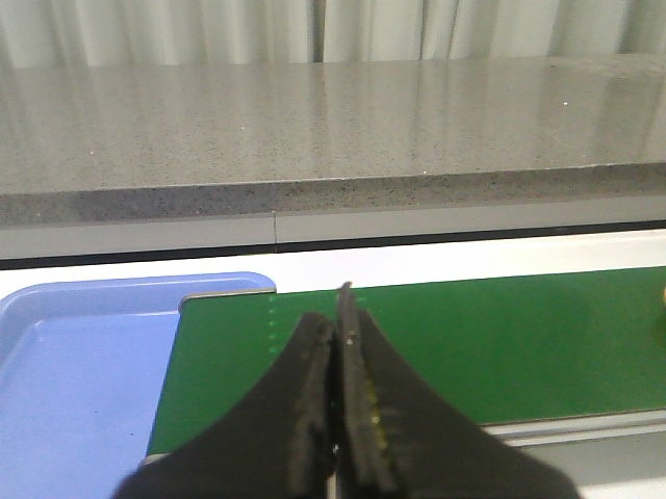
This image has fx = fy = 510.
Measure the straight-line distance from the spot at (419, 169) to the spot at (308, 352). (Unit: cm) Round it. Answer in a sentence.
The Euclidean distance from the spot at (419, 169) to the spot at (308, 352) measures 51 cm.

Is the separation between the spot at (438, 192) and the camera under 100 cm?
yes

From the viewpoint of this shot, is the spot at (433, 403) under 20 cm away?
yes

